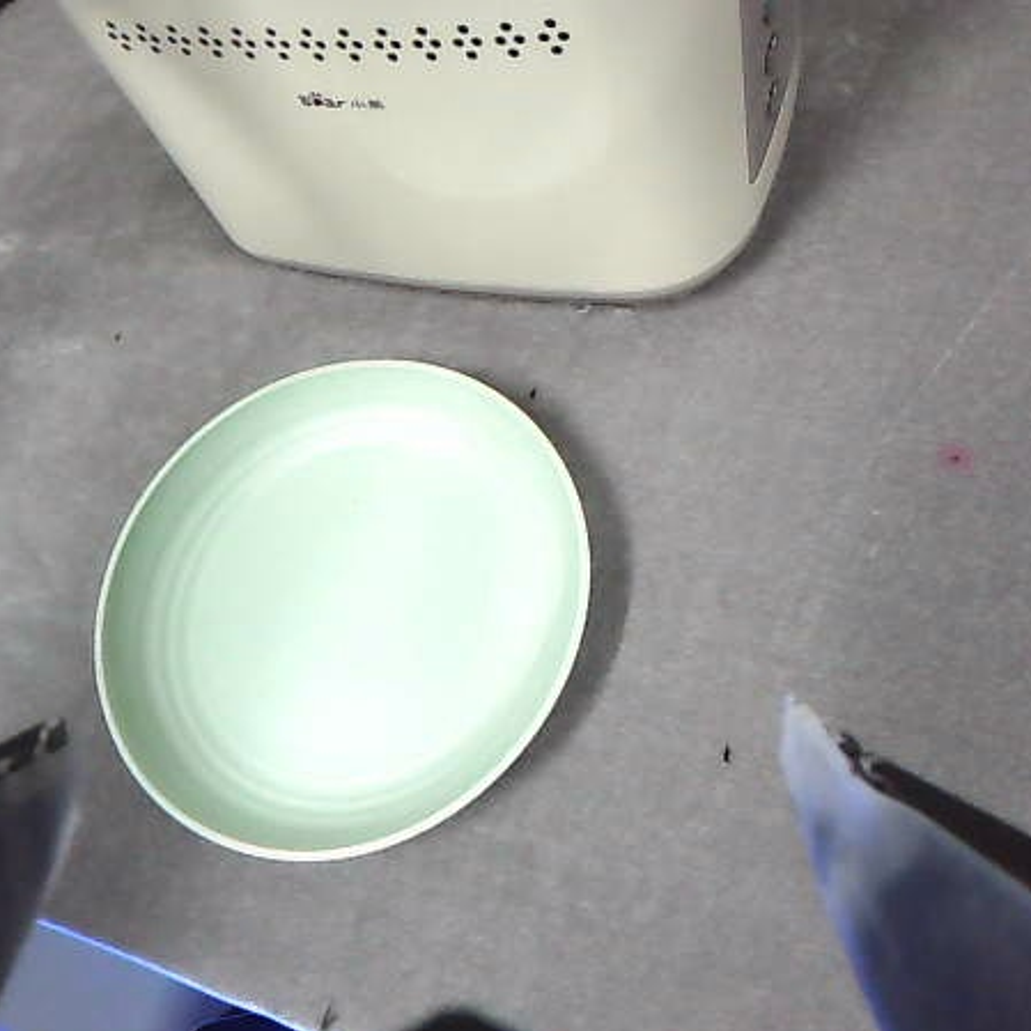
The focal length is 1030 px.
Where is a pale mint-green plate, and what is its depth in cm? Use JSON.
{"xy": [347, 602], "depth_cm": 41.1}
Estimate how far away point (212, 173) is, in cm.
41.8
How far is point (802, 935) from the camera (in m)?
0.33
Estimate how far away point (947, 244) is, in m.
0.40
